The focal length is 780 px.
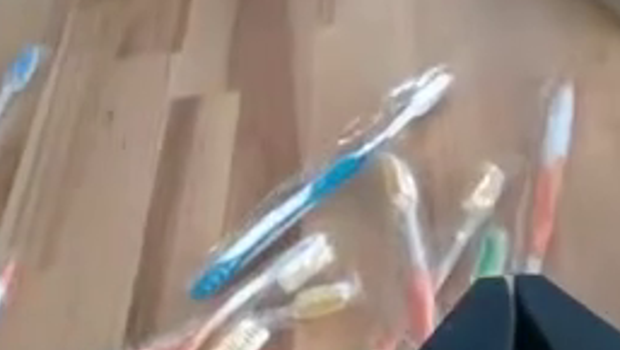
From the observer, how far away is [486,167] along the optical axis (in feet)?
1.343

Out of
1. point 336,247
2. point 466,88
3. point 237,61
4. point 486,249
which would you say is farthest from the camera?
point 237,61

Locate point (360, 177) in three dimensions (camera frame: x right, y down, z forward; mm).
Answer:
(29, 1, 431)

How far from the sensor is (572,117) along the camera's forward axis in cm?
42.0

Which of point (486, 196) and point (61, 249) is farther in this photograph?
point (61, 249)

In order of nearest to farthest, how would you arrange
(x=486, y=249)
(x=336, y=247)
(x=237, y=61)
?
(x=486, y=249) < (x=336, y=247) < (x=237, y=61)

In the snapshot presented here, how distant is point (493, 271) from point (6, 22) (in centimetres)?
38.9

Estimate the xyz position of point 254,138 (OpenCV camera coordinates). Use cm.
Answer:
(-3.0, -2.1, 46.4)

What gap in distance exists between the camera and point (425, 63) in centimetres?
46.8

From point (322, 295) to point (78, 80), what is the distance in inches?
9.44

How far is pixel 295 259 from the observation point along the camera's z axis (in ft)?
1.290

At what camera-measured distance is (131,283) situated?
1.401 ft

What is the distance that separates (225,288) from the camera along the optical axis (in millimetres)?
410

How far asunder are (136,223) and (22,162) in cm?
9.3

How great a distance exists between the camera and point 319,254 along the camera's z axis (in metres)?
0.394

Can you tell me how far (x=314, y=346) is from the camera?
377mm

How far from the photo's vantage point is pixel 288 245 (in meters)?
0.417

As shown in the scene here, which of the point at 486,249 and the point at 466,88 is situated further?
the point at 466,88

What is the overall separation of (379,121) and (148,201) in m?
0.137

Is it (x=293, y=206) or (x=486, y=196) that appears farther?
(x=293, y=206)

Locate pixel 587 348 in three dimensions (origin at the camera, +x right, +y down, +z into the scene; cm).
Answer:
(2.8, 1.8, 7.6)

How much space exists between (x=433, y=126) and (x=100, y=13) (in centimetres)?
25.7

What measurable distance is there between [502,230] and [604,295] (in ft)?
0.197
